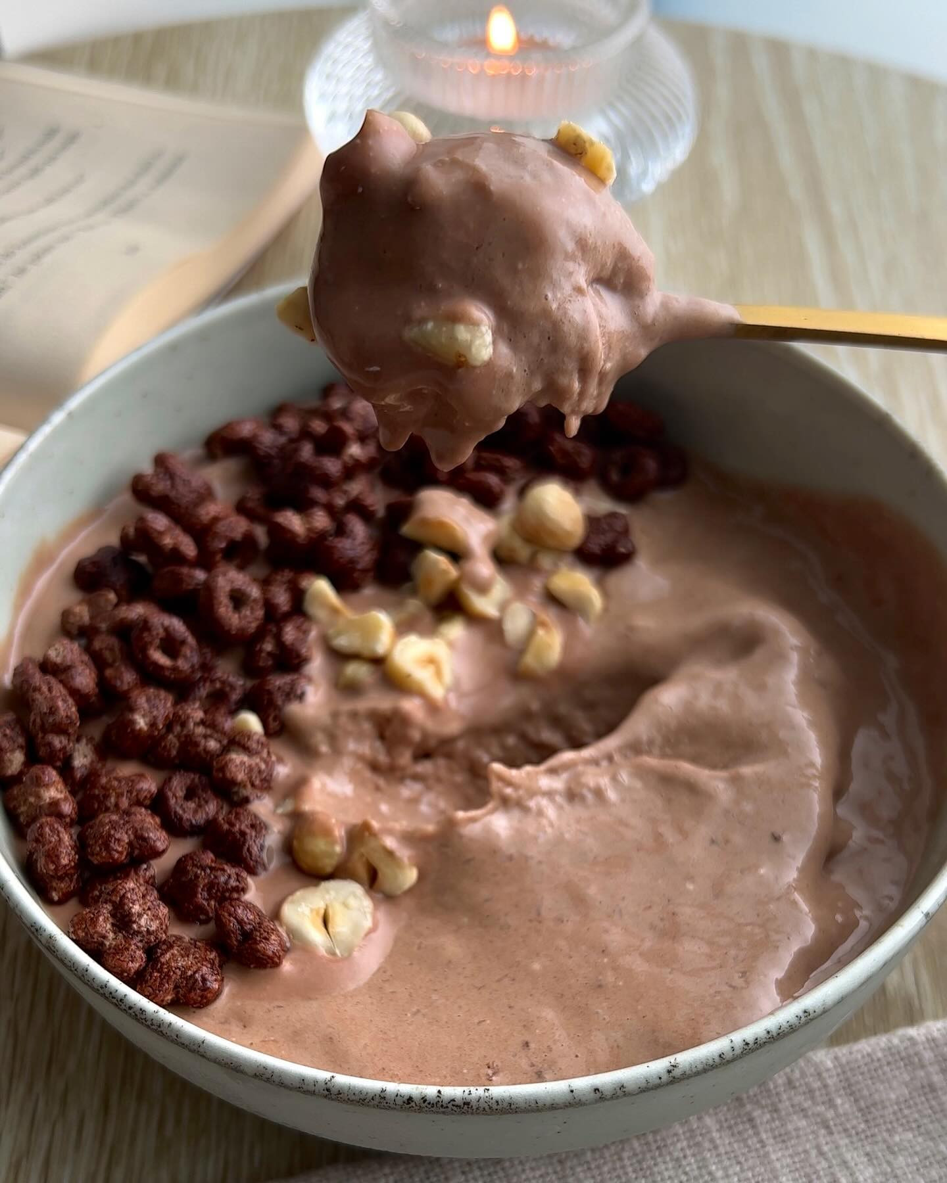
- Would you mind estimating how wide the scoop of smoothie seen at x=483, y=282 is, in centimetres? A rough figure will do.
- roughly 5 cm
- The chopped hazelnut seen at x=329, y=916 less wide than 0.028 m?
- yes
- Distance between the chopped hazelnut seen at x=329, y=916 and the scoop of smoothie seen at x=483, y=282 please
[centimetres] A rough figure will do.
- roughly 10 cm
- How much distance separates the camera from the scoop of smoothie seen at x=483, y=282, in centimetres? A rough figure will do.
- roughly 30 cm
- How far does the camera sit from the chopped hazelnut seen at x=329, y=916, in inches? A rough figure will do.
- roughly 12 in
